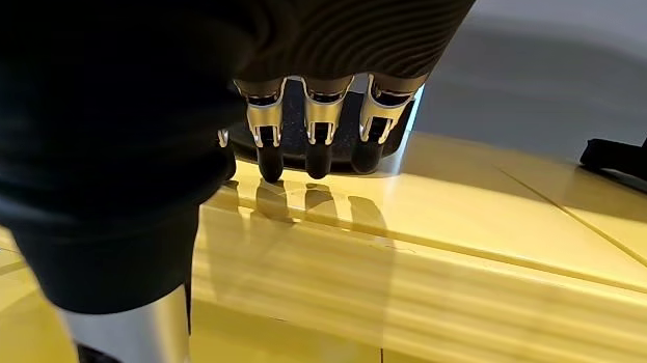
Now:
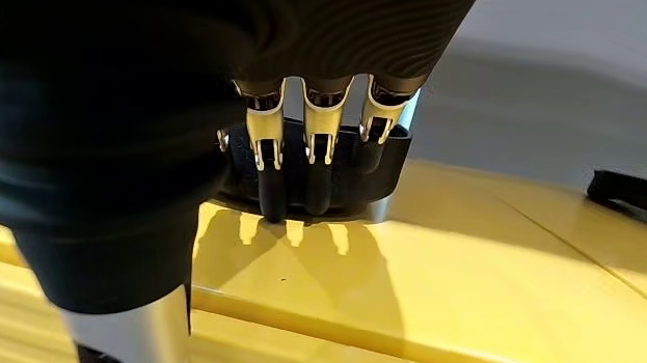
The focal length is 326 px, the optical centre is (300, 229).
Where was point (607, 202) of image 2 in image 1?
[598, 171]
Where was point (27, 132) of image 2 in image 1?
on the gripper
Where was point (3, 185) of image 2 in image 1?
on the gripper
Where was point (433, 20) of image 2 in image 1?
on the gripper
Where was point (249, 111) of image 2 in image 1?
on the gripper
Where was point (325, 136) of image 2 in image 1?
on the gripper
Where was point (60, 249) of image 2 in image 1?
on the gripper
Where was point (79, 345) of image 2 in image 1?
on the gripper
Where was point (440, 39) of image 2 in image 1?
on the gripper
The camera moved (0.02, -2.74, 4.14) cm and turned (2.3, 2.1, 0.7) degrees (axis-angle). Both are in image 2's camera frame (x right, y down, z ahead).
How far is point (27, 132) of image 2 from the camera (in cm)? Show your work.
Same point in image 1: it moves with the camera, so can't triangulate
Depth ≈ 4.3 cm
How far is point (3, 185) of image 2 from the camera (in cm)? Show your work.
Same point in image 1: it moves with the camera, so can't triangulate
Depth ≈ 4.8 cm
